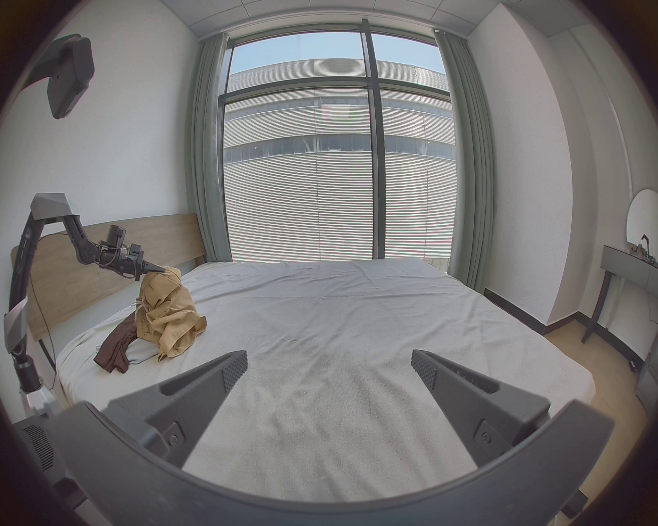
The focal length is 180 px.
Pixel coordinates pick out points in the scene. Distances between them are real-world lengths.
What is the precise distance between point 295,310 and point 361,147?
1.463 metres

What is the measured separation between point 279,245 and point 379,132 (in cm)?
130.7

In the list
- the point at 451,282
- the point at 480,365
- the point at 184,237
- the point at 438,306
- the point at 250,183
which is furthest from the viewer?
the point at 250,183

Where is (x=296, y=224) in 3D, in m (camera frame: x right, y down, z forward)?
(-0.286, -0.343, 1.563)

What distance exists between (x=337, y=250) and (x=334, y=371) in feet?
4.178

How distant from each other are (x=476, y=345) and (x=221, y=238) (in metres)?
1.816

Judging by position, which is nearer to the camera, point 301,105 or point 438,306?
point 438,306

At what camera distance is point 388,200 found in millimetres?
1409

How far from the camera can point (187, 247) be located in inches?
49.64

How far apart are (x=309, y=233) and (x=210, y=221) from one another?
2.980 ft

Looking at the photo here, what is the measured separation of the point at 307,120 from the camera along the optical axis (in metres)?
1.334

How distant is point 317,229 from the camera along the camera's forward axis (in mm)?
1575

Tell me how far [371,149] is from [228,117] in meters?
1.452

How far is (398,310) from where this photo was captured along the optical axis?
2.232 ft

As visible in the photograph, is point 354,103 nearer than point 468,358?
No

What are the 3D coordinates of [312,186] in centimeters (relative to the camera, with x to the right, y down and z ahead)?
(-14.5, -67.5, 148.5)

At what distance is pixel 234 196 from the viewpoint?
1.498m

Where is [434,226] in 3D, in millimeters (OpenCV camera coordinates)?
(953, -329, 1443)

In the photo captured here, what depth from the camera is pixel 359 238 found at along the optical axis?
1.598 metres

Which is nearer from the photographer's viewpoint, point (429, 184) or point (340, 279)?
point (340, 279)

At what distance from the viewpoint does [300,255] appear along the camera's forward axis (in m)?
1.628

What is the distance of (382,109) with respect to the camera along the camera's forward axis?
1219 millimetres

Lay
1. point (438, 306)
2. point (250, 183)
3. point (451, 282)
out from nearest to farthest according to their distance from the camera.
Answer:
point (438, 306) < point (451, 282) < point (250, 183)
